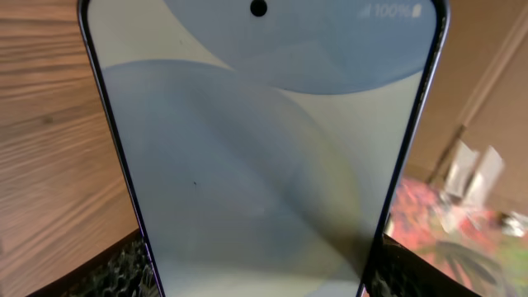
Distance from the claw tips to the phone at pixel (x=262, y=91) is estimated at 0.06 m.
